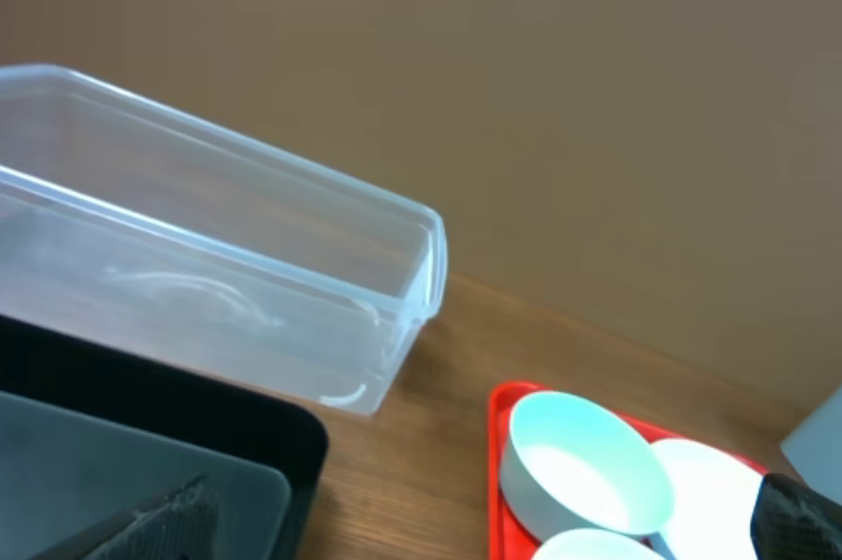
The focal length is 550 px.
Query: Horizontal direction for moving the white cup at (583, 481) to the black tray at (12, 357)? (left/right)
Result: Left
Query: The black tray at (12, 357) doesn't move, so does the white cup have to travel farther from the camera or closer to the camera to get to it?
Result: Closer
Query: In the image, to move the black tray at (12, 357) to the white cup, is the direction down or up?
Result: Down
